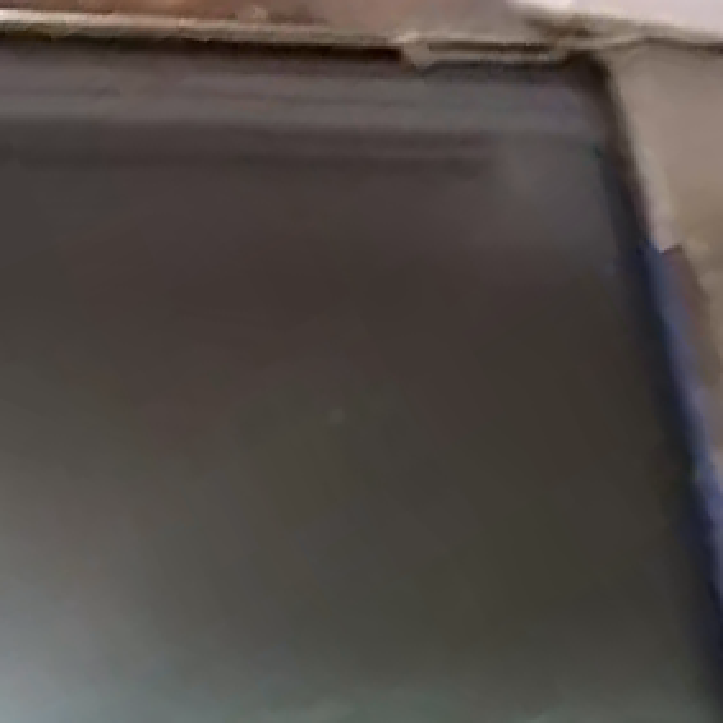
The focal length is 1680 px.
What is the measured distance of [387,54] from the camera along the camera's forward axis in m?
0.948

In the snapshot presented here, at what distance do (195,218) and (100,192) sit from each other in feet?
0.170

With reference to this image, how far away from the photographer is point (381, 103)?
92.1 centimetres

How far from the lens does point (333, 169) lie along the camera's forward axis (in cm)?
88.8

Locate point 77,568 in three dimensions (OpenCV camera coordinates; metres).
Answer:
(-0.152, 0.110, 0.916)

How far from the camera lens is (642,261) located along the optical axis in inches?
32.36

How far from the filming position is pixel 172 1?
976 millimetres

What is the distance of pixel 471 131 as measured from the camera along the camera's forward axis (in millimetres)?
911

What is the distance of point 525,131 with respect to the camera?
910mm

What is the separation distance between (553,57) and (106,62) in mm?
255

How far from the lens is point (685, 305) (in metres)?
0.791

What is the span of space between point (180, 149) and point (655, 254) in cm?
25.9

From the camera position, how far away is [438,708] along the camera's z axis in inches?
25.37

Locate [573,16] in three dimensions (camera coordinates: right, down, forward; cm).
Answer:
(11.8, -19.2, 92.1)

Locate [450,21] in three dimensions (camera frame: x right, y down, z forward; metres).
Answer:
(0.052, -0.197, 0.959)
